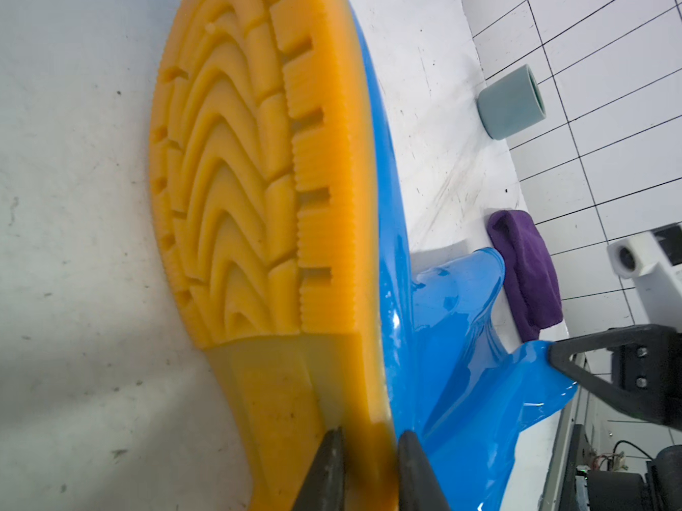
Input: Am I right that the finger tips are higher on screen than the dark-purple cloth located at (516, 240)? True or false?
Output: false
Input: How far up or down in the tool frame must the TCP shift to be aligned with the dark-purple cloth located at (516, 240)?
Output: down: 71 millimeters
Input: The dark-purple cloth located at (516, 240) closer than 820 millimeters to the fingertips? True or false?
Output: true
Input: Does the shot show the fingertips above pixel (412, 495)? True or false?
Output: true
